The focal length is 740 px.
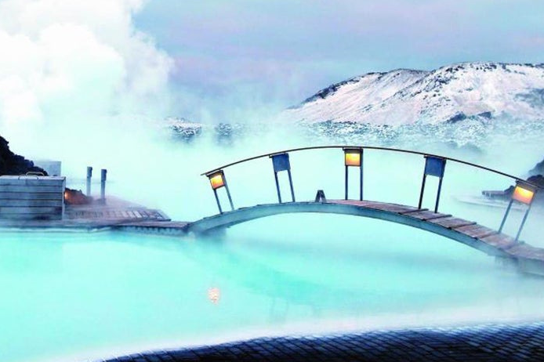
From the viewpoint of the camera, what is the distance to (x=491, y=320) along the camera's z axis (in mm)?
7484

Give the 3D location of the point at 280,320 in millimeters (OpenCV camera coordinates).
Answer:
(86, 1478, 7954)

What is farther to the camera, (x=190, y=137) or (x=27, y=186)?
(x=190, y=137)

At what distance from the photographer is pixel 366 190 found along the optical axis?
27029mm

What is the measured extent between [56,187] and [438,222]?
7354 millimetres

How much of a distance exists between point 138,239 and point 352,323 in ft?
20.8

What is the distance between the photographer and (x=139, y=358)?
210 inches

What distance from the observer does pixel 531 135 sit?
42.2m

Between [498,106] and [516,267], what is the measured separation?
158 ft

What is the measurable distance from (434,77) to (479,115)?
18306 mm

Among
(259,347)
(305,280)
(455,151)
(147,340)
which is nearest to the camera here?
(259,347)

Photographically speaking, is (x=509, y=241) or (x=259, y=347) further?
(x=509, y=241)

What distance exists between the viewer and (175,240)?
514 inches

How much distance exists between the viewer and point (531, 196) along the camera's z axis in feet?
34.7

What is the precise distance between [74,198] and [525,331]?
12.5m

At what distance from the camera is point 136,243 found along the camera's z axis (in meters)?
12.9

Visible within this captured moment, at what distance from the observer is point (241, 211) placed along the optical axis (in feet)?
41.1

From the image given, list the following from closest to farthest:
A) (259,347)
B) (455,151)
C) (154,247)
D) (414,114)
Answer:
(259,347) → (154,247) → (455,151) → (414,114)

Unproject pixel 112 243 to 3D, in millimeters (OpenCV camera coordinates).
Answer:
(-2756, 1077, 12800)

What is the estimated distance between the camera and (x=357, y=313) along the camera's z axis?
8297 millimetres

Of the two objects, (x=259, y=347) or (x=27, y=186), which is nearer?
(x=259, y=347)

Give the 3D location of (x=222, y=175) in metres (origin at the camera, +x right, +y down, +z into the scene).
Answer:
(-0.84, -0.10, 12.60)

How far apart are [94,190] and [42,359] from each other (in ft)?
56.6
